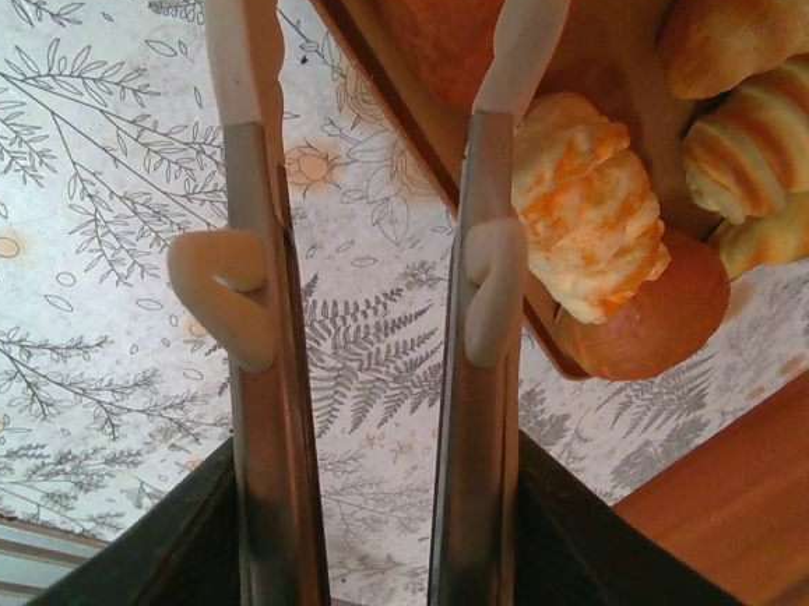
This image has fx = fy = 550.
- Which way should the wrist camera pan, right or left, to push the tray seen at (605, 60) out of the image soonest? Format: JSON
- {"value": "left"}
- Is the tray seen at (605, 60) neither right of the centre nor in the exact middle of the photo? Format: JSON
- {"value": "no"}
